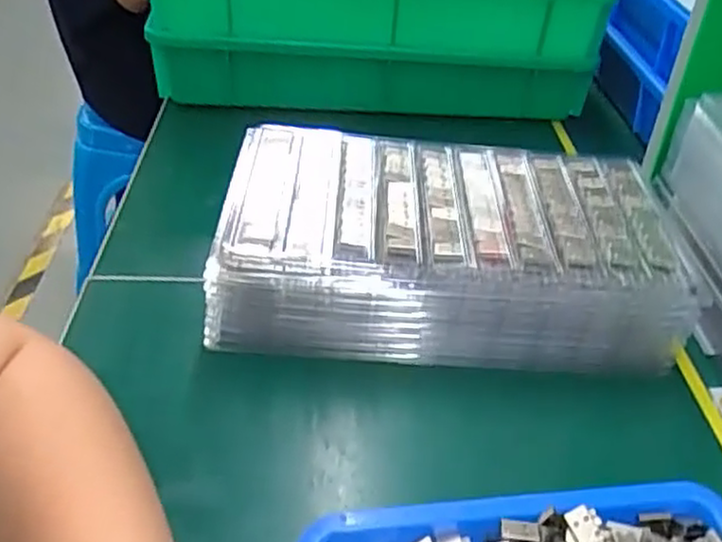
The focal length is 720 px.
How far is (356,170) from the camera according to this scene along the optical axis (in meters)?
0.498

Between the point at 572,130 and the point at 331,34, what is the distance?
0.279m

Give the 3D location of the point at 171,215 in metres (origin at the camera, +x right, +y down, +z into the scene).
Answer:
(-0.143, -0.044, 0.578)

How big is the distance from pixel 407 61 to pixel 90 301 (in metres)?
0.368

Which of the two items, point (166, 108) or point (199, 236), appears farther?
point (166, 108)

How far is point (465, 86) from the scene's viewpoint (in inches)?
28.15

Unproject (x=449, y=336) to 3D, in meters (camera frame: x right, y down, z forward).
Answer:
(0.055, 0.040, 0.445)

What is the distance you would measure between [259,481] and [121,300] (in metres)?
0.183

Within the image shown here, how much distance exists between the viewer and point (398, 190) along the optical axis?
480 millimetres

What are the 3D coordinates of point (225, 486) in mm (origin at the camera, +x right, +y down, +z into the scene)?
(-67, 109, 380)

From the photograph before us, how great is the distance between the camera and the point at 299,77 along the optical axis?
70.0cm

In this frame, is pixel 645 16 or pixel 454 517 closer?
pixel 454 517

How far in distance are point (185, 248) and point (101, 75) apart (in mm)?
739

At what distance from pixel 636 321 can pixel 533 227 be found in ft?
0.293

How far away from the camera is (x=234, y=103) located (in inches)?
28.34

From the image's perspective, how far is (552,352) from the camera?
44.7cm

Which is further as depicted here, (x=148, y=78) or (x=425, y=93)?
(x=148, y=78)

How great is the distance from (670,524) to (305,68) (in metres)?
0.514

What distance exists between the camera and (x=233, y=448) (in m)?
0.405

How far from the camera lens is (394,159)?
0.517 m

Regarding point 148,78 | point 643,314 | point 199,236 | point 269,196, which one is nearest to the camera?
point 643,314

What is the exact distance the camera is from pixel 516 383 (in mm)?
457

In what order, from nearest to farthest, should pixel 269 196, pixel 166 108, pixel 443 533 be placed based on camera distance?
pixel 443 533
pixel 269 196
pixel 166 108
